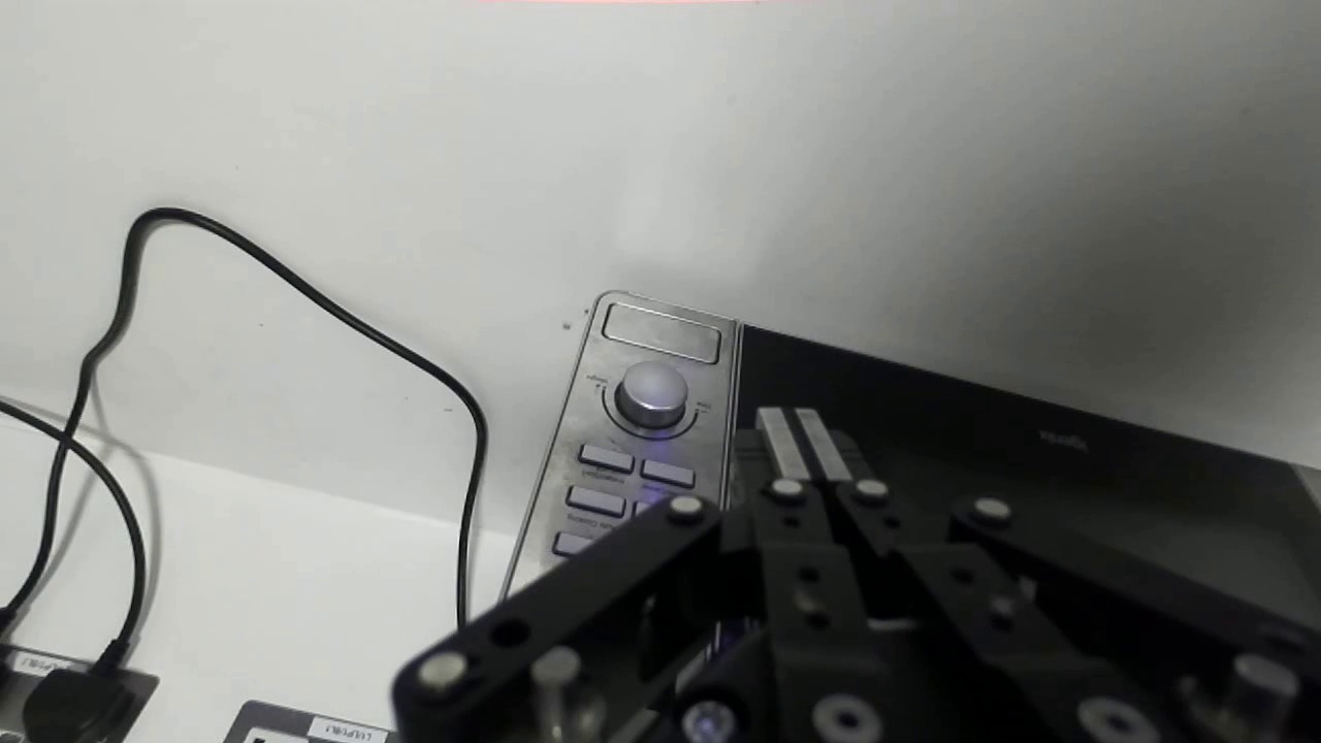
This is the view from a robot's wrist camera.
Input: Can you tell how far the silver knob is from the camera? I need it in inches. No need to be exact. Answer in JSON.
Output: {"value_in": 12}
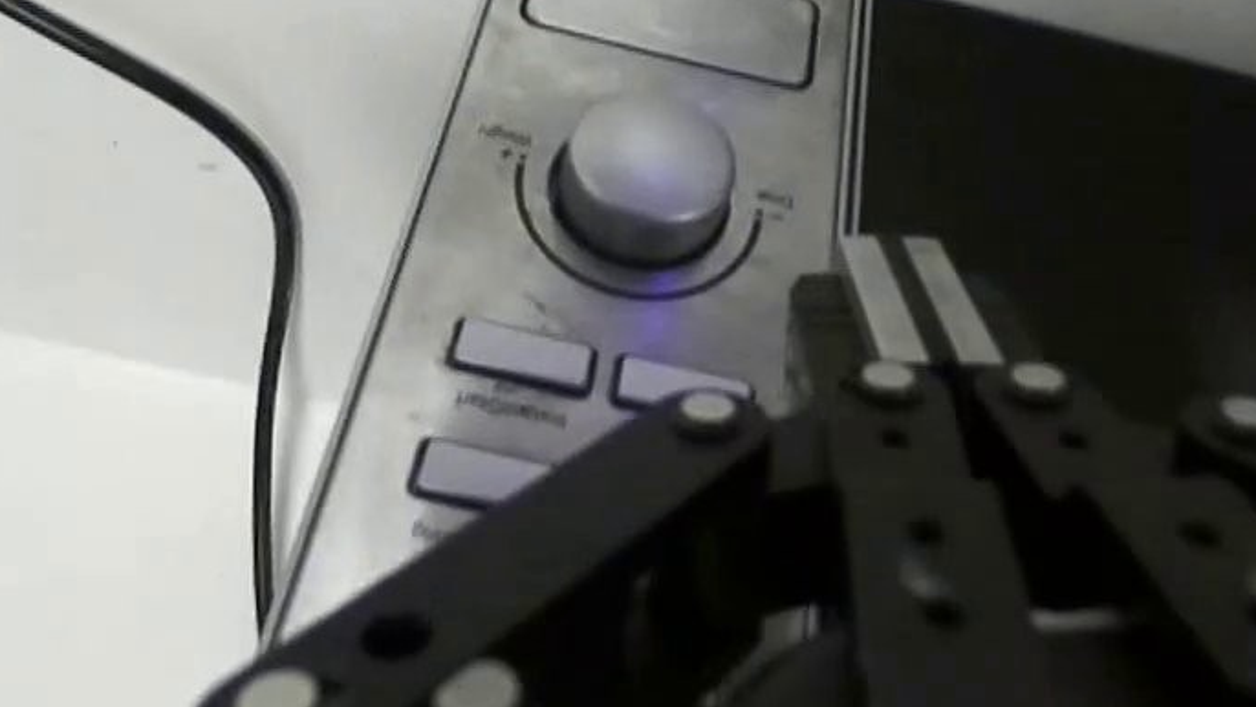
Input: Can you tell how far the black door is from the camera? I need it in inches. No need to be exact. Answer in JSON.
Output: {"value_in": 10}
